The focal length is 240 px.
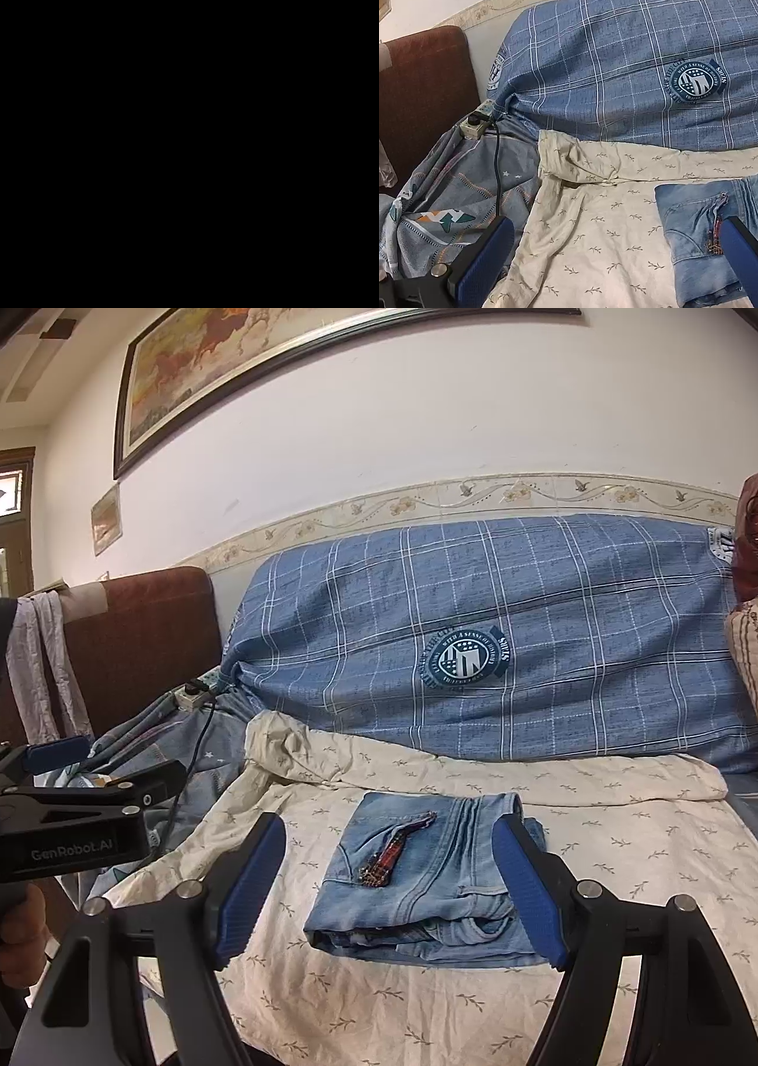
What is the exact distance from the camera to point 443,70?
2.781 ft

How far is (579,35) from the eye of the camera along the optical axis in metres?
0.57

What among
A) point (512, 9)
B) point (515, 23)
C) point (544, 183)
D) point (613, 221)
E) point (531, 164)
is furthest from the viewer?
point (512, 9)

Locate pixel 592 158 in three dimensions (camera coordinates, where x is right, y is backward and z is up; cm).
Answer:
(5.7, -58.3, -1.1)

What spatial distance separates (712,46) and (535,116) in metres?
0.50

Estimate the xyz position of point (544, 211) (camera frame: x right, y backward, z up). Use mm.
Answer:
(-51, -470, -112)

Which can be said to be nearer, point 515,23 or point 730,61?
point 730,61

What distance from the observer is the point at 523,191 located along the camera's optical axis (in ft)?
1.62

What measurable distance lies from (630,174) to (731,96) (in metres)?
0.32

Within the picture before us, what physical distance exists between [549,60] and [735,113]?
1.620 feet

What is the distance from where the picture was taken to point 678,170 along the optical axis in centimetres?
50.2

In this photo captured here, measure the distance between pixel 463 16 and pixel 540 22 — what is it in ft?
1.85

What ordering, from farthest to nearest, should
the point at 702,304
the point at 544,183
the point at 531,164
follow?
the point at 531,164 > the point at 544,183 > the point at 702,304

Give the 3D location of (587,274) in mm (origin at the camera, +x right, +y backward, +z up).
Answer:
(23, -355, -194)

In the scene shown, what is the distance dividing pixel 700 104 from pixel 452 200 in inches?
23.19

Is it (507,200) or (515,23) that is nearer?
(507,200)

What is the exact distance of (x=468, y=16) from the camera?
0.91m

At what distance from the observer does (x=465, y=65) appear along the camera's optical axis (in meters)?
0.97

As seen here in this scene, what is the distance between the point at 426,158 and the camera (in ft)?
1.63

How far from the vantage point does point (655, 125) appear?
56.3 cm

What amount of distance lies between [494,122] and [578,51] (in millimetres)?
291

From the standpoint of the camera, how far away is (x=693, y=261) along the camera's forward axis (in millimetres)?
258

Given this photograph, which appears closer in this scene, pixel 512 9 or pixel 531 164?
pixel 531 164
